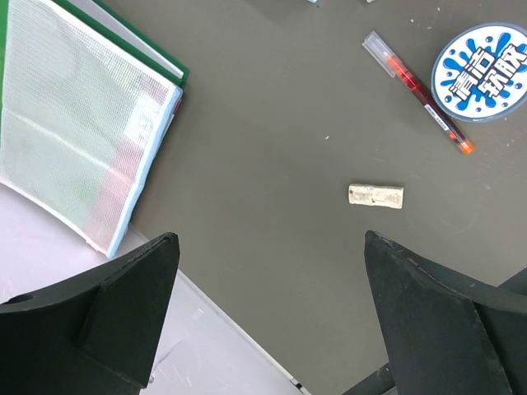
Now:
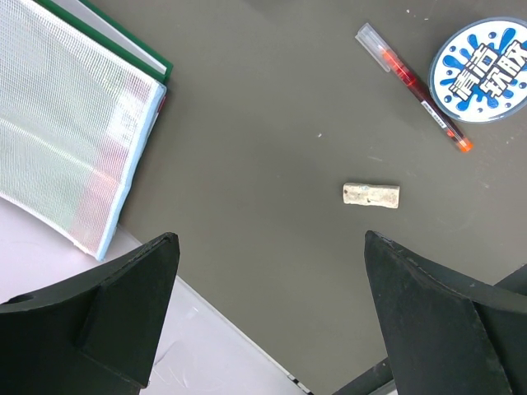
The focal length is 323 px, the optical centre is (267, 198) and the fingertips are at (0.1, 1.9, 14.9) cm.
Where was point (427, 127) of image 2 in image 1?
[430, 130]
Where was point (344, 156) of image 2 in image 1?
[350, 158]
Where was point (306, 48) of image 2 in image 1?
[316, 55]
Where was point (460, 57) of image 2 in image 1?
[459, 59]
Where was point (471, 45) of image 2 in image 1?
[469, 49]
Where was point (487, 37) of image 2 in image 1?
[484, 41]
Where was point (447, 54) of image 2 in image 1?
[447, 57]
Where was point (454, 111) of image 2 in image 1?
[453, 110]
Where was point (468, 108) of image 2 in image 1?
[467, 107]
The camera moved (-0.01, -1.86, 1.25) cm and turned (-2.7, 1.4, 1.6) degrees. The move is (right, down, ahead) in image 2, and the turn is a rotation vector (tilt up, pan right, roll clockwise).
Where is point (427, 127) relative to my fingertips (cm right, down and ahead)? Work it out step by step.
Match in image 1: (430, 130)
Lens distortion: small
Corrected for the turn = (430, 130) rotated by (2.7, -1.4, -1.6) degrees = (420, 110)
Parallax in y = 110 - 127 = -17 px
Pixels from centre = 110 - 198 = -88 px
Depth = (focal length * move down - pixels from centre * move ahead) / parallax = (323 * (-1.86) - (-88) * 1.25) / (-17) = (-600.78 - (-110)) / (-17) = -490.78 / (-17) = 28.9 cm
Right of the camera ~ 14.5 cm
Down from the camera ~ -6.3 cm
From the fingertips = (right, down, depth) - fingertips = (14.5, -6.3, 28.9) - (0.1, 1.9, 14.9) = (14.4, -8.2, 14.0) cm
Between the fingers? no
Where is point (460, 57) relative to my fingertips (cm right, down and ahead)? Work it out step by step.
Match in image 1: (459, 59)
Lens distortion: small
Corrected for the turn = (459, 59) rotated by (2.7, -1.4, -1.6) degrees = (448, 37)
Parallax in y = 37 - 57 = -20 px
Pixels from centre = 37 - 198 = -161 px
Depth = (focal length * move down - pixels from centre * move ahead) / parallax = (323 * (-1.86) - (-161) * 1.25) / (-20) = (-600.78 - (-201.25)) / (-20) = -399.53 / (-20) = 20.0 cm
Right of the camera ~ 12.1 cm
Down from the camera ~ -8.9 cm
From the fingertips = (right, down, depth) - fingertips = (12.1, -8.9, 20.0) - (0.1, 1.9, 14.9) = (12.0, -10.8, 5.1) cm
Between the fingers? no
